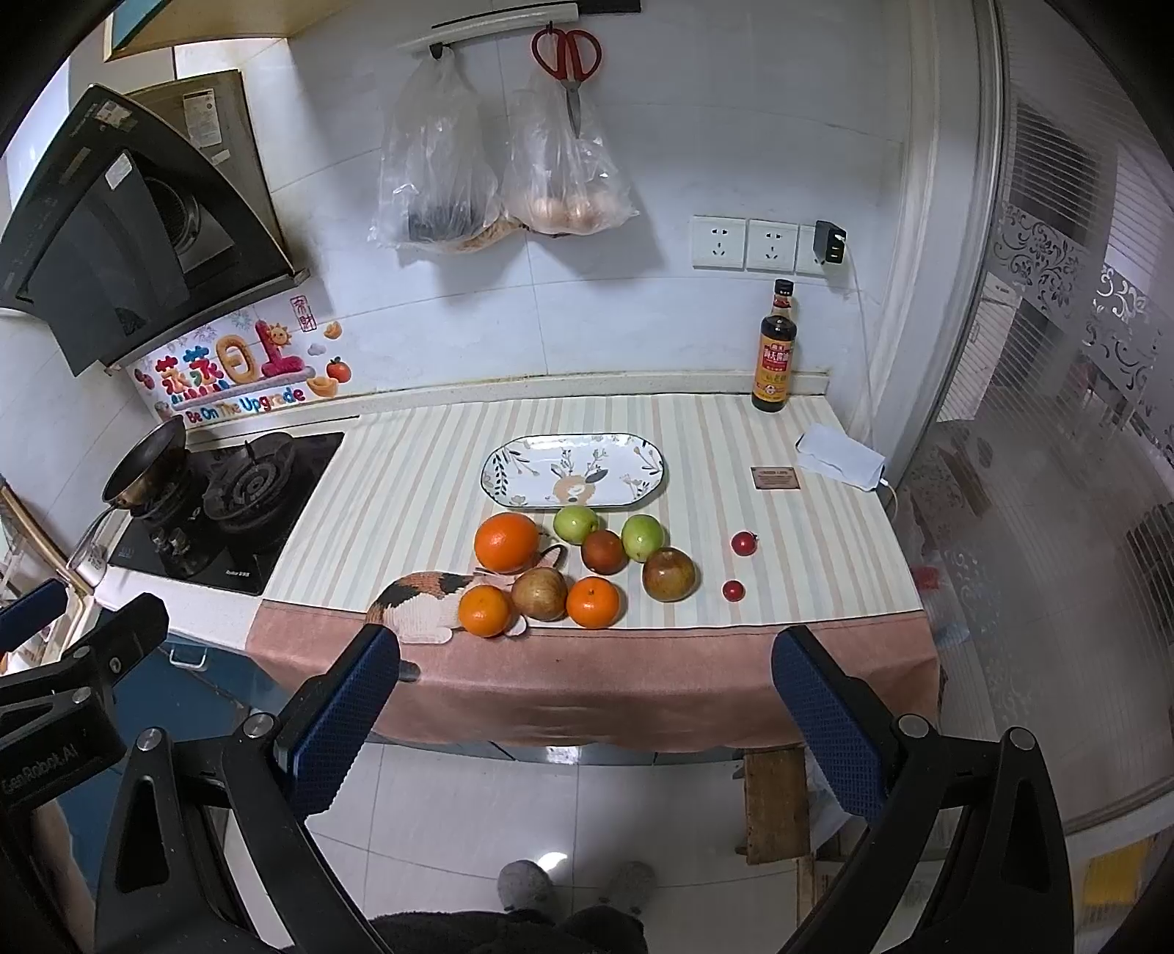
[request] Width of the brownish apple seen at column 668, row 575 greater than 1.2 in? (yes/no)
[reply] Yes.
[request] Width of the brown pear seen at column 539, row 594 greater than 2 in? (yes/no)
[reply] Yes.
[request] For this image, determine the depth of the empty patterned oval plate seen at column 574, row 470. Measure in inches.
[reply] 28.3
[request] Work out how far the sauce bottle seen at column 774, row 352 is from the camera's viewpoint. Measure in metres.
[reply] 0.703
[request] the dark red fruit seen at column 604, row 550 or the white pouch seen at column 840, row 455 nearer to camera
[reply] dark red fruit
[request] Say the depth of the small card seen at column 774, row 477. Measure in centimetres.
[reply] 68.1
